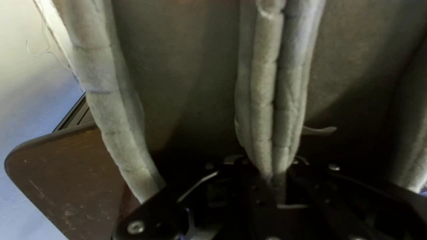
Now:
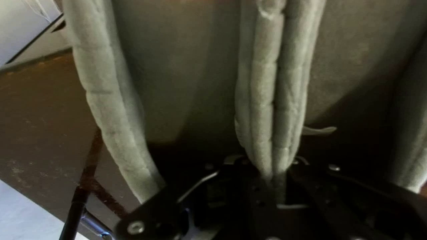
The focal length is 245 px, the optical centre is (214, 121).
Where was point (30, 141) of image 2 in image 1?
[87, 187]
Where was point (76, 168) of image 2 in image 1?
[119, 211]
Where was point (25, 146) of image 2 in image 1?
[82, 191]
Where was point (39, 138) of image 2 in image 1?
[95, 184]
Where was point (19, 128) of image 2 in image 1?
[81, 175]
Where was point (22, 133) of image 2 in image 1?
[83, 179]
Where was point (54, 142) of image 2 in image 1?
[106, 187]
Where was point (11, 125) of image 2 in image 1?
[76, 172]
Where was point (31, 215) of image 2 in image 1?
out of view
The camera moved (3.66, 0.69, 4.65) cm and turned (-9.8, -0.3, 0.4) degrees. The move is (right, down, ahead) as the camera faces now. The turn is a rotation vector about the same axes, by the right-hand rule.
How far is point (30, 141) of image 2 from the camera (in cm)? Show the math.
Same point in image 1: (87, 187)
Lens distortion: small
Without the rotation = (87, 187) rotated by (9.8, 0.3, -0.4) degrees = (93, 144)
Parallax in x = 93 − 30 = 63 px
Pixels from centre = 93 − 214 = -121 px
Depth = (focal length × move right − pixels from centre × move ahead) / parallax = (245 × 3.66 − (-121) × 4.65) / 63 = (896.7 − (-562.65)) / 63 = 1459.35 / 63 = 23.2 cm
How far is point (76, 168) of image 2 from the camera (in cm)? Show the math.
Same point in image 1: (119, 211)
Lens distortion: small
Without the rotation = (119, 211) rotated by (9.8, 0.3, -0.4) degrees = (125, 166)
Parallax in x = 125 − 76 = 49 px
Pixels from centre = 125 − 214 = -89 px
Depth = (focal length × move right − pixels from centre × move ahead) / parallax = (245 × 3.66 − (-89) × 4.65) / 49 = (896.7 − (-413.85)) / 49 = 1310.55 / 49 = 26.7 cm
